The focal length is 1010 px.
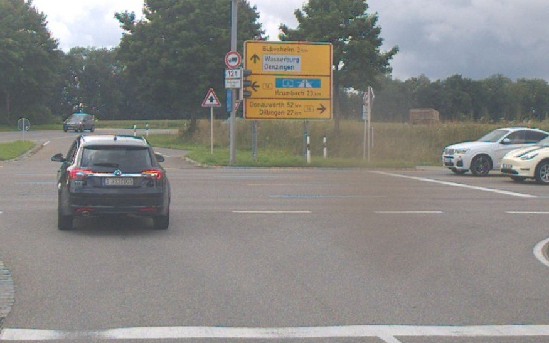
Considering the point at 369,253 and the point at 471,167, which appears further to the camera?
the point at 471,167

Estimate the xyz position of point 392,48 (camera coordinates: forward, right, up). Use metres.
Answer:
(56.52, 6.58, 6.56)

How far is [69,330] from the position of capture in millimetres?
8454

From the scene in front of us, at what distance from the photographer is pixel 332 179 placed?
30.6 metres

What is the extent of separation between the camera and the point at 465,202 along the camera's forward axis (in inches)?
929

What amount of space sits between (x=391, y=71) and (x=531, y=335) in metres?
49.2

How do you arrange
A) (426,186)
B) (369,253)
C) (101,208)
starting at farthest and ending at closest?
(426,186) → (101,208) → (369,253)

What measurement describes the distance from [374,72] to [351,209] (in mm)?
34891

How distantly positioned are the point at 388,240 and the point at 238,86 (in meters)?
21.3

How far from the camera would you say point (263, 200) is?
22.6m

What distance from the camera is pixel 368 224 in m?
18.6

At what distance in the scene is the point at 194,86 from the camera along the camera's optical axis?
218 feet

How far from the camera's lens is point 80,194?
15.6m

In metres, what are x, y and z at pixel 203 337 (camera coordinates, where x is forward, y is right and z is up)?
(8.15, -0.57, -1.27)

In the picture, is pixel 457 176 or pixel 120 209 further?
pixel 457 176

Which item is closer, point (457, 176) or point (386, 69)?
point (457, 176)

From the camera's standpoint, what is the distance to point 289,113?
3807cm

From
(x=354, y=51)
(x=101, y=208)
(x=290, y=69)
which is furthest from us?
(x=354, y=51)

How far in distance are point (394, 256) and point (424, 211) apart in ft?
24.0

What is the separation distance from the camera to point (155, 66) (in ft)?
216

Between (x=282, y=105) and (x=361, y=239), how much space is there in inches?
877

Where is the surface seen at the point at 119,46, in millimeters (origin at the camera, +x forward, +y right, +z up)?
(68474, -10551, 8089)

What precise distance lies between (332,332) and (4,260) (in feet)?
18.5
